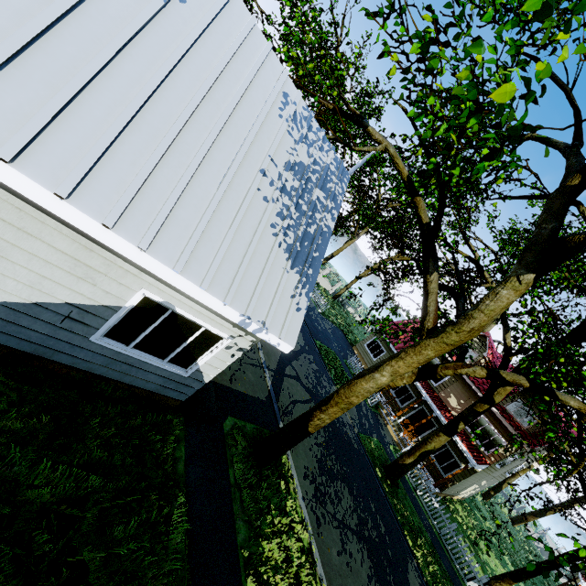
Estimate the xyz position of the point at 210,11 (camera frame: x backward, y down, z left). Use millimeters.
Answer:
(-4555, -4377, 1288)

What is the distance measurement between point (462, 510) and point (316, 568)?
20.5 metres

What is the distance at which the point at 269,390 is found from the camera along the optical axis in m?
11.1

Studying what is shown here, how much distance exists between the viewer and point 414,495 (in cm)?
1586

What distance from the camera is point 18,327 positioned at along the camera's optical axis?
443cm

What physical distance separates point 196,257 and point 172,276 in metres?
0.45

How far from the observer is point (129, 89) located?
3.69 meters

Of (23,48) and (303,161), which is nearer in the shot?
(23,48)

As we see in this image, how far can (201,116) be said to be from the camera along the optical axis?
4.45m

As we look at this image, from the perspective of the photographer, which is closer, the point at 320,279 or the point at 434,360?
the point at 434,360

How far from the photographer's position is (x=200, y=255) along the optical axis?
436cm

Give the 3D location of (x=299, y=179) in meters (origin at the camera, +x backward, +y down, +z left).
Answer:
(-6.16, -2.40, -0.14)

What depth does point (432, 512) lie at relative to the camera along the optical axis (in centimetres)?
1552

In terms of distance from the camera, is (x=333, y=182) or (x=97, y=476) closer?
(x=97, y=476)

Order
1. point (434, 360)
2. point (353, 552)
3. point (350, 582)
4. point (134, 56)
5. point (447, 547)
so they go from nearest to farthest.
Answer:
point (134, 56), point (350, 582), point (353, 552), point (447, 547), point (434, 360)

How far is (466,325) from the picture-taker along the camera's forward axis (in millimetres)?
6023

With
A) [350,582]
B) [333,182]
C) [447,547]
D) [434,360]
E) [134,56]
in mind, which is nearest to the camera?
[134,56]

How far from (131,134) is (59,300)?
2.64 metres

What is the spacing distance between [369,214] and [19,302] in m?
18.8

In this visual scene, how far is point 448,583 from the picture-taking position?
1233 cm

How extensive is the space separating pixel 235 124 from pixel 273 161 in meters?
0.94

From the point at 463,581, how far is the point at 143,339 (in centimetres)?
1848

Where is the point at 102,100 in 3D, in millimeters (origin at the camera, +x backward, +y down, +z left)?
(-3457, -2274, 2252)
